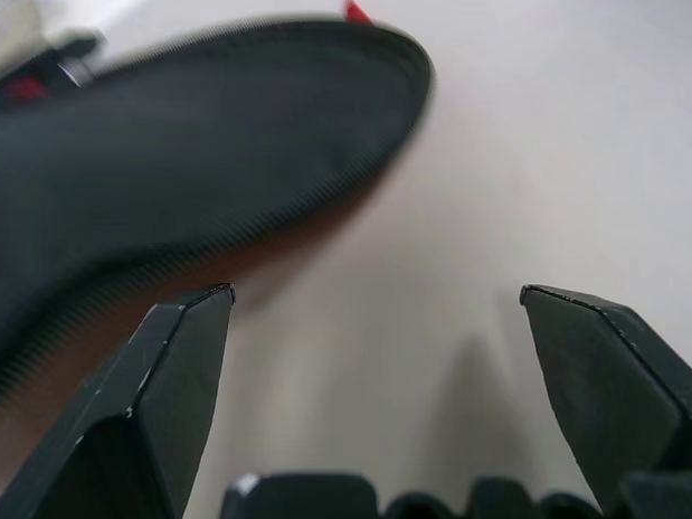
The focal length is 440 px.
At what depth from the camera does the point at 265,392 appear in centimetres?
12.9

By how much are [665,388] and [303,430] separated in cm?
8.6

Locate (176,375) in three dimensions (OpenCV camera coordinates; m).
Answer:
(-0.026, 0.018, 0.067)

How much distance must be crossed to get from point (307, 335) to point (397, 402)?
0.118 ft

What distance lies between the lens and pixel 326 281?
0.15 metres

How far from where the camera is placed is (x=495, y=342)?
0.12m

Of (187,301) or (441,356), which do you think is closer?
(187,301)

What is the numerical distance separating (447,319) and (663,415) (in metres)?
0.07

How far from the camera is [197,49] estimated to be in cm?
24.2

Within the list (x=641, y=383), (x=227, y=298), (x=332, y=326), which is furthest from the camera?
(x=332, y=326)

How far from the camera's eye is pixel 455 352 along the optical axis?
120 millimetres

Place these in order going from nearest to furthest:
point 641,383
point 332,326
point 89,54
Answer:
point 641,383 → point 332,326 → point 89,54

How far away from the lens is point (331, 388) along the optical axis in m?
0.12

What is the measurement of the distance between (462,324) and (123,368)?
0.09 metres

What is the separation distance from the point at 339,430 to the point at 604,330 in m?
0.07

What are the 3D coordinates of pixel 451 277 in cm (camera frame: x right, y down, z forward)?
(3.2, 0.6, 13.5)

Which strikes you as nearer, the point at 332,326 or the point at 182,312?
the point at 182,312

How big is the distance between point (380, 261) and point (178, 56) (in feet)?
0.59

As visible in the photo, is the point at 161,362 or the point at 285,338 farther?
the point at 285,338

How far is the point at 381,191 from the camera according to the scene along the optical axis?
0.537 feet

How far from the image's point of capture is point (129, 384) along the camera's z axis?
6.1cm

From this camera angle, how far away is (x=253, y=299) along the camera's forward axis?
152 mm

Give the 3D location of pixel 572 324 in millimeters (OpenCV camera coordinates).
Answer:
(42, 12, 82)
